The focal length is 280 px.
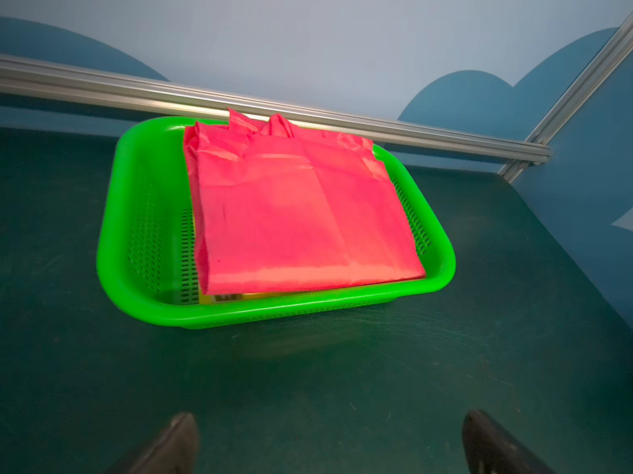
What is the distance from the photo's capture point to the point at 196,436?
0.092m

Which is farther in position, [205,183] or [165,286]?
[165,286]

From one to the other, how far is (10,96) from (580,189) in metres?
1.016

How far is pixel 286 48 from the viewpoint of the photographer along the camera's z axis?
0.454 meters

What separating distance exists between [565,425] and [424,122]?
1.802 feet

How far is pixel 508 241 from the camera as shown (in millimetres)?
519

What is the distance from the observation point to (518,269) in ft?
1.573

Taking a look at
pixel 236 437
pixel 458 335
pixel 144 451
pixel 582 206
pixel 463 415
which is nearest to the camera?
pixel 144 451

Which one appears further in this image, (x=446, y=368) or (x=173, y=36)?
(x=173, y=36)

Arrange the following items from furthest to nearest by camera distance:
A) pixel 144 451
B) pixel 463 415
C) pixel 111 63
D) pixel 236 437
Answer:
pixel 111 63
pixel 463 415
pixel 236 437
pixel 144 451

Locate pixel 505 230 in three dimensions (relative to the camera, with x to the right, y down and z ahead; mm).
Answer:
(387, -12, 539)

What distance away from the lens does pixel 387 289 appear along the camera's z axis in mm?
272

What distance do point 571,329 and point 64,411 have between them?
0.666m

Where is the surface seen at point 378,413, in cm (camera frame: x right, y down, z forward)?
(6.8, 18.1, 28.9)

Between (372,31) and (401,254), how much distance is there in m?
0.371

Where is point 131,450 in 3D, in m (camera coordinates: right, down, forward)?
(-0.156, 0.169, 0.235)

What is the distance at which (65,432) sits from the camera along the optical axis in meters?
0.234

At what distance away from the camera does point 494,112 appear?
0.620 m

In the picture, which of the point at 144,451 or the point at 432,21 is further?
the point at 432,21

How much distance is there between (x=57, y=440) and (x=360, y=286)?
0.918 ft

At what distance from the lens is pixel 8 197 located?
0.349 metres

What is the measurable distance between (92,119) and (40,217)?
0.159m

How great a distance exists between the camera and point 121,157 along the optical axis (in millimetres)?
293
